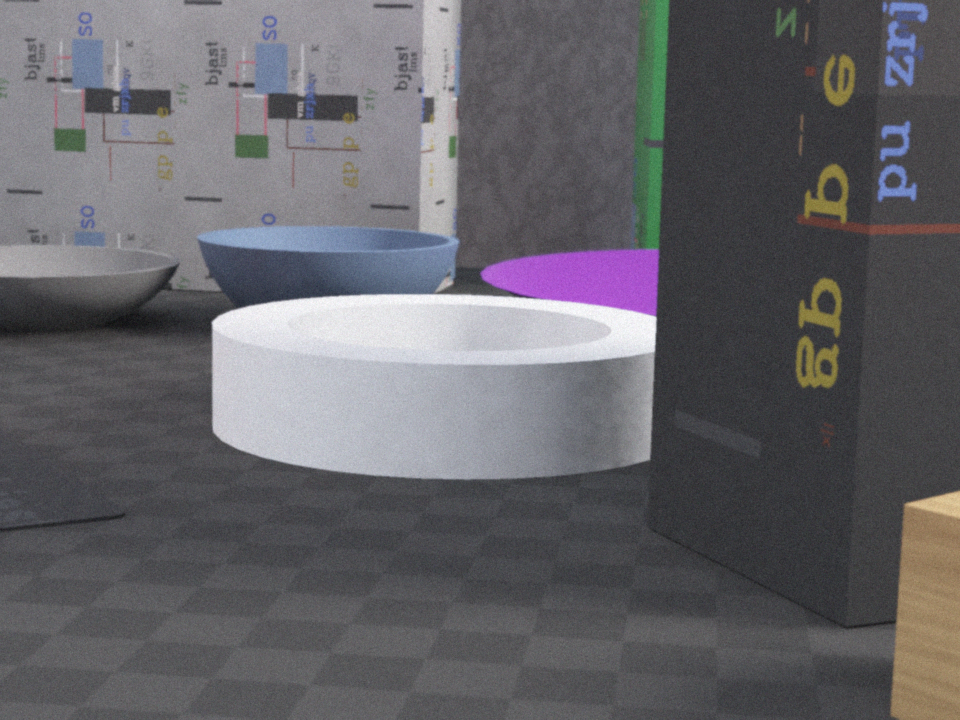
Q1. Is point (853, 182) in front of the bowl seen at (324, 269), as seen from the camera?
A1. yes

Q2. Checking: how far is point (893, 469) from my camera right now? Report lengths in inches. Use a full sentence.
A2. The photo places point (893, 469) at a depth of 10.7in.

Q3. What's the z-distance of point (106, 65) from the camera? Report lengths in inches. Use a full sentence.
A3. The distance from the camera to point (106, 65) is 25.4in.

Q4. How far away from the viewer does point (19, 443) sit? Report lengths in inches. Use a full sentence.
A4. Relative to the camera, point (19, 443) sits at a depth of 15.2in.

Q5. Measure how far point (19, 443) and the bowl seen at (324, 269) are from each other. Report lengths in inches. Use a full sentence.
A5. distance from point (19, 443) to the bowl seen at (324, 269) is roughly 6.1in

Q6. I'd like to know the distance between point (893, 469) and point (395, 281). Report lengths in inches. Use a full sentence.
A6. Point (893, 469) and point (395, 281) are 11.1in apart.

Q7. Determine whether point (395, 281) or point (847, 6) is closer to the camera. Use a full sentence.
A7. Depth-wise, of point (395, 281) and point (847, 6), the nearer is point (847, 6).

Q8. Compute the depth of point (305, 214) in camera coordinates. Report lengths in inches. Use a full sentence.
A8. The estimated depth of point (305, 214) from the camera is 25.1in.

